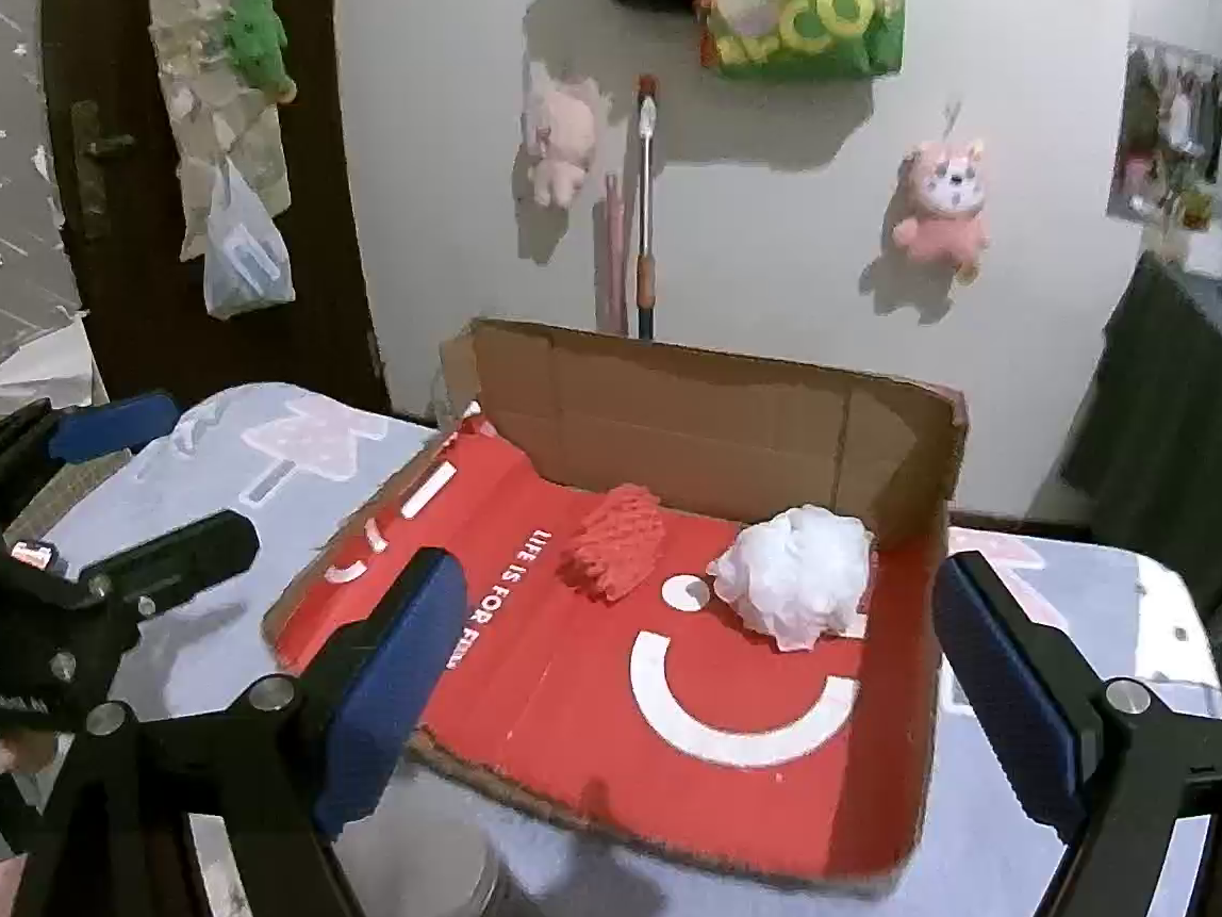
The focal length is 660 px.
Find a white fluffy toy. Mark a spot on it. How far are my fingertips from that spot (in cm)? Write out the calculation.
Where the fingertips would meet: pixel (700, 560), depth ≈ 12.9 cm
White fluffy toy: pixel (797, 572), depth ≈ 36.4 cm
Ahead = object depth - fingertip depth = 36.4 - 12.9 = 23.5 cm
Right of the fingertips ≈ 5.8 cm
Down from the fingertips ≈ 7.5 cm
Straight-line distance = sqrt(ahead^2 + right^2 + down^2) = sqrt(23.5^2 + 5.8^2 + 7.5^2) = 25.3 cm
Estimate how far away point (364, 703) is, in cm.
7.4
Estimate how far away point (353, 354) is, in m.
1.63
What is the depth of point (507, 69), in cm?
125.1
